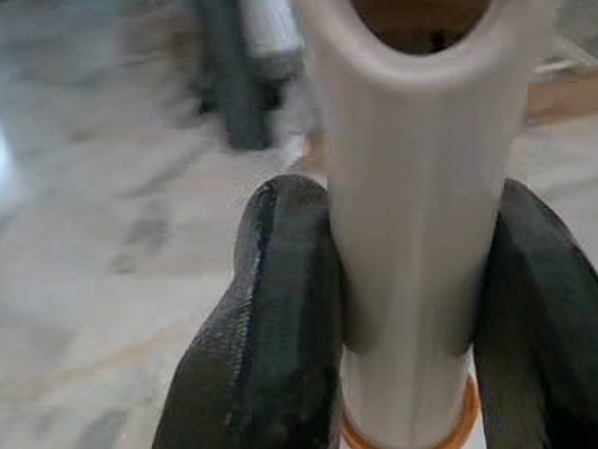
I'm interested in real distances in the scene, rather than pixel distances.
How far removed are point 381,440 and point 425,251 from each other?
0.044 meters

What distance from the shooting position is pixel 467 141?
6.3cm

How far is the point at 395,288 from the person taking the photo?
7.8cm

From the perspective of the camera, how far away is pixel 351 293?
82 millimetres

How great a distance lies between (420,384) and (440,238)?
0.104ft

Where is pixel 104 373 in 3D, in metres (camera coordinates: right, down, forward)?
(-0.319, 0.245, 1.109)

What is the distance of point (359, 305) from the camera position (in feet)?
0.272

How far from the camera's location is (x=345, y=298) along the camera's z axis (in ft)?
0.273

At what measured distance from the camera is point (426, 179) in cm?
6.6

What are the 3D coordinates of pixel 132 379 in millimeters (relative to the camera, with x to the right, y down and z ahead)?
(-269, 252, 1090)

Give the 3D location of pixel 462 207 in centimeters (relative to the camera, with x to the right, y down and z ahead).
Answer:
(1.8, -0.2, 7.0)

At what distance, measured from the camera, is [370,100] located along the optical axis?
61 millimetres

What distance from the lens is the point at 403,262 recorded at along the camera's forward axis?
75mm

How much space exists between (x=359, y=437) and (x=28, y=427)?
1.071 metres

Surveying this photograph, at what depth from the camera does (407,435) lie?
10.4cm
